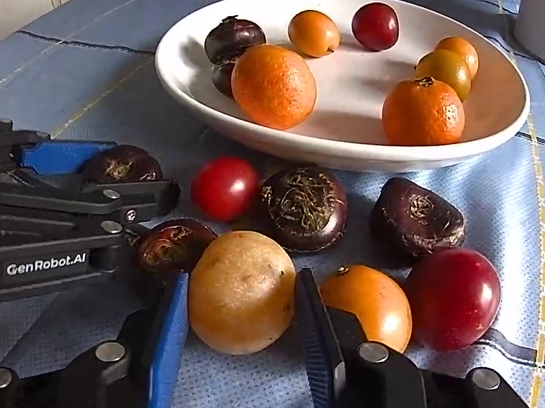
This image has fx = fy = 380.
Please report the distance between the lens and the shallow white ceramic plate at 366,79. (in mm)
258 millimetres

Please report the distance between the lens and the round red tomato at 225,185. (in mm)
168 millimetres

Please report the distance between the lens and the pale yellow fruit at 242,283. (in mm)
115 millimetres

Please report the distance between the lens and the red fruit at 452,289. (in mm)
112 millimetres

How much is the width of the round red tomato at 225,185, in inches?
1.1 inches

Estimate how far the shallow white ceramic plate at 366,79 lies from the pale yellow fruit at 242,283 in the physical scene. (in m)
0.198 metres

